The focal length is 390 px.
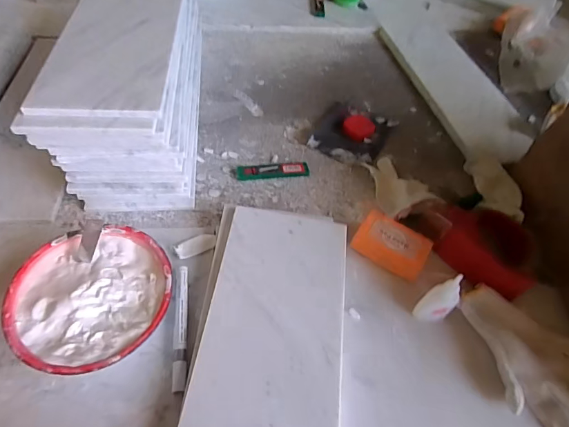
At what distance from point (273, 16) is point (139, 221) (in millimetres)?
667

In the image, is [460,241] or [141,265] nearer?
[141,265]

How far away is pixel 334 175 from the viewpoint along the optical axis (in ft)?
2.103

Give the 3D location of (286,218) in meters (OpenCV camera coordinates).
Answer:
(0.001, 0.005, 0.528)

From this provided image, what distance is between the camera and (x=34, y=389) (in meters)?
0.399

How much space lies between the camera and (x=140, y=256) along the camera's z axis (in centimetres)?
46.5

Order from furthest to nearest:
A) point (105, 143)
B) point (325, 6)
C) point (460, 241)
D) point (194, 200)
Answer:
point (325, 6)
point (194, 200)
point (460, 241)
point (105, 143)

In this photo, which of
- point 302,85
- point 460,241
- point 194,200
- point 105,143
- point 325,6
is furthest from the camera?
point 325,6

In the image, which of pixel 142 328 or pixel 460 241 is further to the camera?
pixel 460 241

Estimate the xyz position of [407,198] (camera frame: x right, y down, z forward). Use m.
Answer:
(0.182, -0.024, 0.585)

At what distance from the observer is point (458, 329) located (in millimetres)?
486

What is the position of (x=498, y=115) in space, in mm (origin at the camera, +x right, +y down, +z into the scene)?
(412, -192, 756)

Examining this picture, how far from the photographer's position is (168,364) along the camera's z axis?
0.425 meters

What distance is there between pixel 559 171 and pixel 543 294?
172 mm

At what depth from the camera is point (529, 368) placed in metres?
0.454

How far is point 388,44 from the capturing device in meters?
0.897

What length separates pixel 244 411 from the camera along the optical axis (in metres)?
0.382

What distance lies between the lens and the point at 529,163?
0.587m

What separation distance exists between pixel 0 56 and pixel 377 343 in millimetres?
781

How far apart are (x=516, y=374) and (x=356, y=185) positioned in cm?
32.0

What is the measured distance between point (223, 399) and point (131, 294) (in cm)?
15.0

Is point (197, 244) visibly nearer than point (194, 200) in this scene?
Yes

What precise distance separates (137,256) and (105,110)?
6.88 inches
